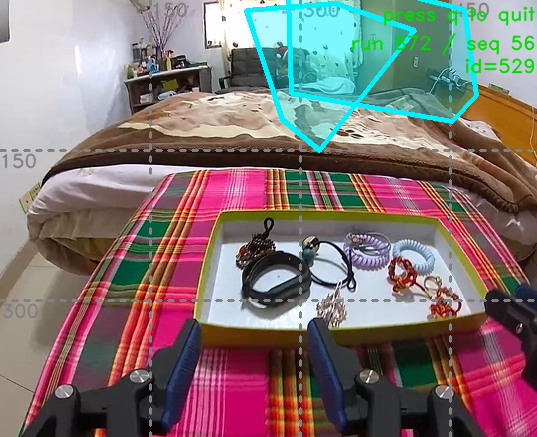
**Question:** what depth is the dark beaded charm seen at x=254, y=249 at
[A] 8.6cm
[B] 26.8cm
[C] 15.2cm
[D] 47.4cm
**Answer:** B

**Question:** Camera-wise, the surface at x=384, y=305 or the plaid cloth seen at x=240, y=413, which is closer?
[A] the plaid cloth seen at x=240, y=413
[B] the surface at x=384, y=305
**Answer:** A

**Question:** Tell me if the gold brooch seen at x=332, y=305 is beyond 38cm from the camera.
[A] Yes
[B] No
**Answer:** B

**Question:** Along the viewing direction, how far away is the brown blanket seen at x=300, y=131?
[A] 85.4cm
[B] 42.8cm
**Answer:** A

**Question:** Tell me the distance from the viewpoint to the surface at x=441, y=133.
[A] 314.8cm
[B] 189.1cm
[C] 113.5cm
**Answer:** C

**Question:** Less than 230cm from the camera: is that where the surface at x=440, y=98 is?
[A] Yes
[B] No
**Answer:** A

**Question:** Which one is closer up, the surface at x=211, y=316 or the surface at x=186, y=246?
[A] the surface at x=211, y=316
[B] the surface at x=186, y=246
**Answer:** A

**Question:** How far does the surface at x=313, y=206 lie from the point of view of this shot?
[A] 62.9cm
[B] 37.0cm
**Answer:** B

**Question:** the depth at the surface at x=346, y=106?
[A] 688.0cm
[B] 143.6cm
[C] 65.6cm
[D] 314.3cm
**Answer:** B

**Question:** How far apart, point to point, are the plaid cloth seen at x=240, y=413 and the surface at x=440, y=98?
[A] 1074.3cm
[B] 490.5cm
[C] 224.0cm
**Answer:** C

